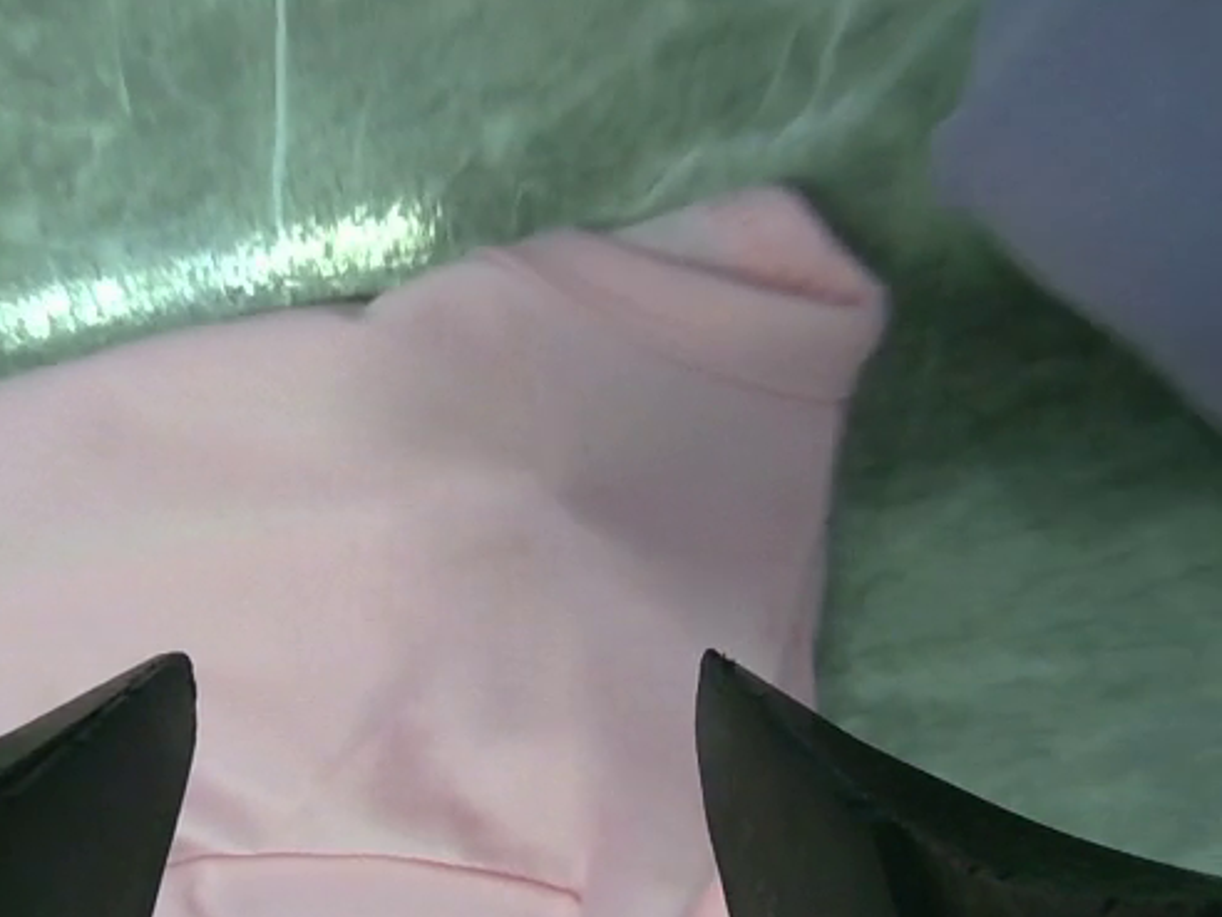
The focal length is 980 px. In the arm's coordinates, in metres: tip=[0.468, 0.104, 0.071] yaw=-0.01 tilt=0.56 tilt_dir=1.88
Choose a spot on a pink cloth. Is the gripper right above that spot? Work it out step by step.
Pink cloth: pixel (445, 525)
Going straight down, the gripper lands at: (506, 554)
Gap right in the picture ≈ -0.012 m
Gap up in the picture ≈ 0.006 m
Picture right, in the arm's axes = (cos(yaw), sin(yaw)) = (cos(-0.01), sin(-0.01)) = (1.000, -0.010)
Picture up, in the arm's axes = (-sin(yaw), cos(yaw)) = (0.010, 1.000)
Move = gap right × picture right + gap up × picture up = -0.012 × (1.000, -0.010) + 0.006 × (0.010, 1.000) = (-0.012, 0.006) m
New position = tip + move = (0.468, 0.104) + (-0.012, 0.006) = (0.456, 0.110) m
Length of the move = √((-0.012)² + 0.006²) = 0.013 m
Lined up (within 0.02 m)? 0.013 < 0.02, so yes
